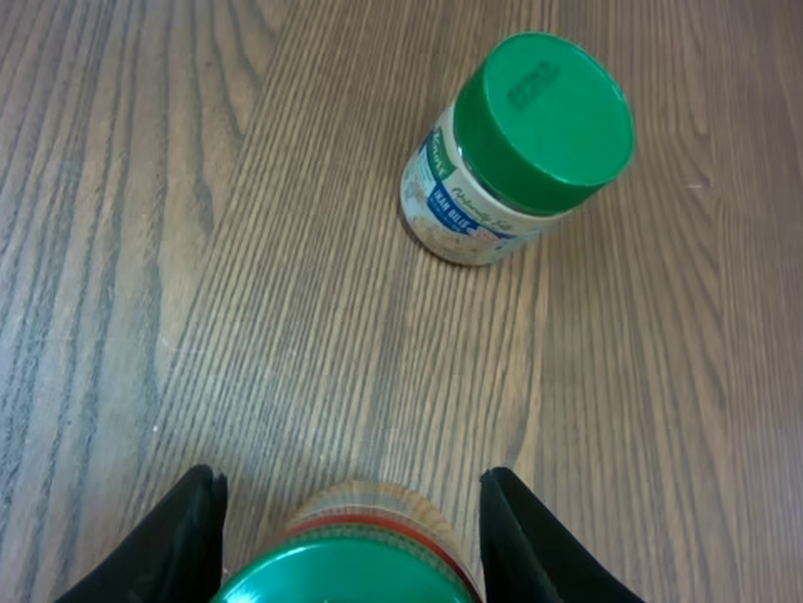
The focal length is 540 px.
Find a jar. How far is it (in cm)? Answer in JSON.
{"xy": [527, 144], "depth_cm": 18.9}
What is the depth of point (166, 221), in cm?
22.5
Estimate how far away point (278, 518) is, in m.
0.20
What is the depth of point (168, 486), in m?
0.20
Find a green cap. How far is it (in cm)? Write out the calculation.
Location: (542, 111)
Endpoints: (482, 66), (601, 185)
Apparent size = sqrt((601 - 482)^2 + (185 - 66)^2) = 168 px
Physical size ≈ 6.1 cm
Depth = focal length * physical size / apparent size = 540 * 6.1 / 168 = 19.6 cm
